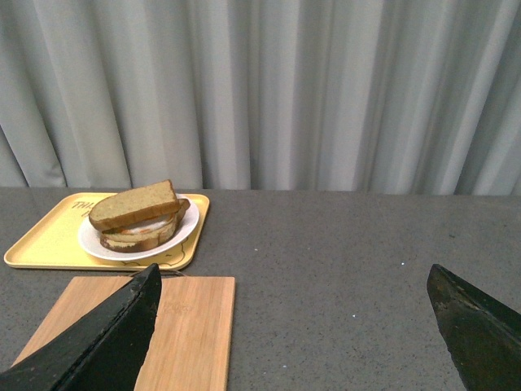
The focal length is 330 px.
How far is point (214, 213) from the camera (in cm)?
65.9
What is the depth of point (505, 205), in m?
0.680
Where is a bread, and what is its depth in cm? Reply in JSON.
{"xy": [134, 205], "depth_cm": 52.1}
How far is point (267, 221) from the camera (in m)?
0.635
